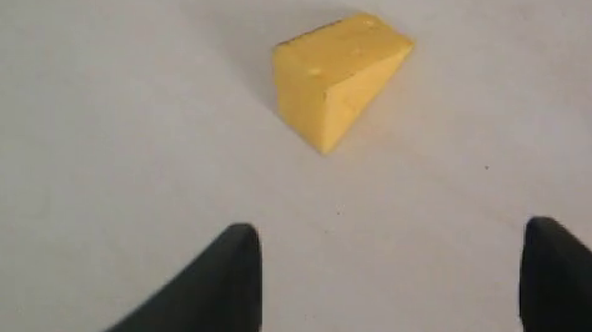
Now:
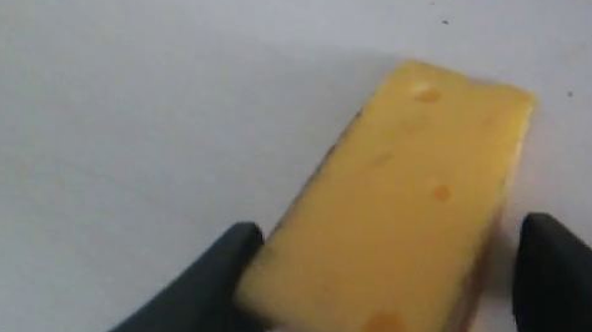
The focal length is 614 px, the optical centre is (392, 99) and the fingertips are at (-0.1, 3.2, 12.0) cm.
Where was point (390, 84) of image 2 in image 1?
[356, 17]
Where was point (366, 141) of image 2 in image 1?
[339, 30]
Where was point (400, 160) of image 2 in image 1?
[350, 40]
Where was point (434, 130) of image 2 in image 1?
[368, 36]
